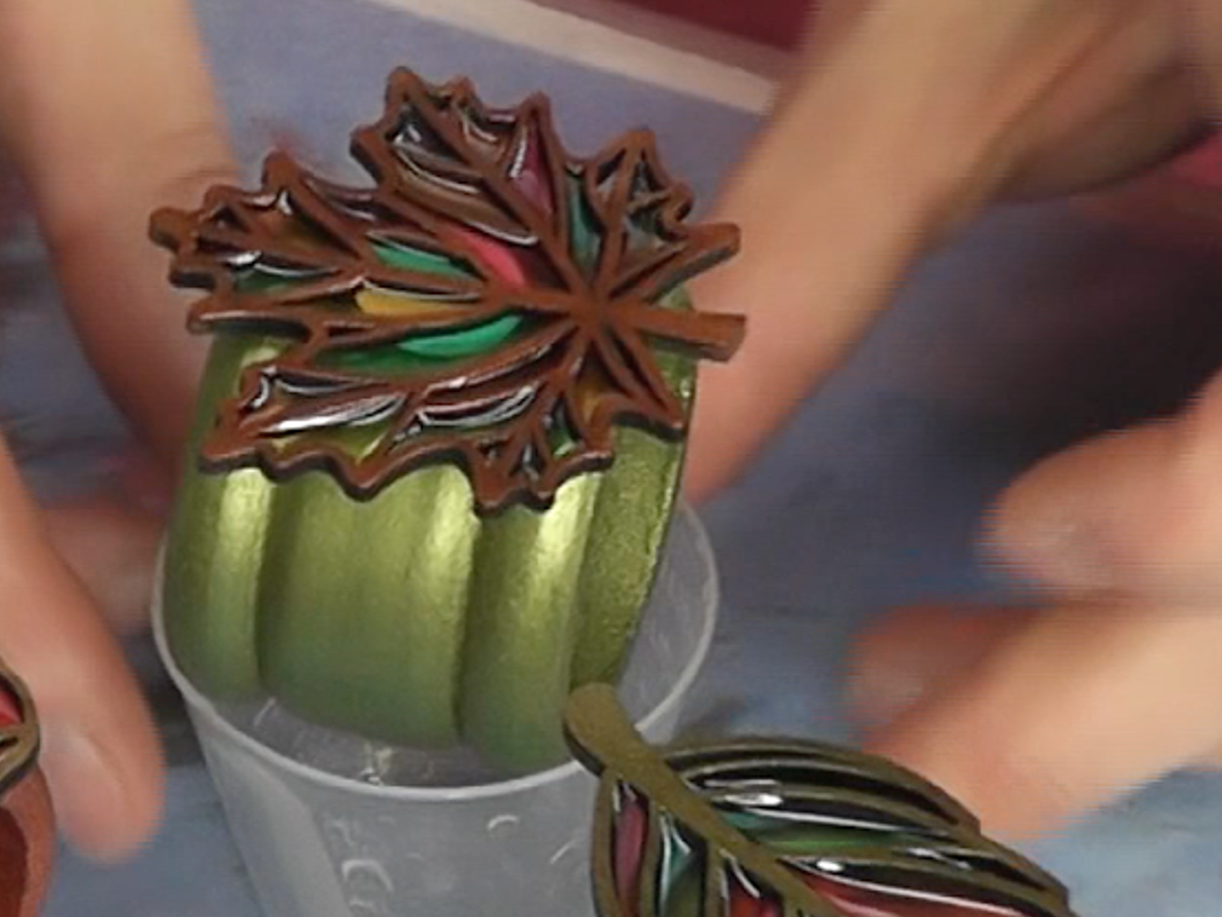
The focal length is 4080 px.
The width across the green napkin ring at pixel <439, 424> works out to 4.5 cm.
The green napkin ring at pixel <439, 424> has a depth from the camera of 27.7 cm.
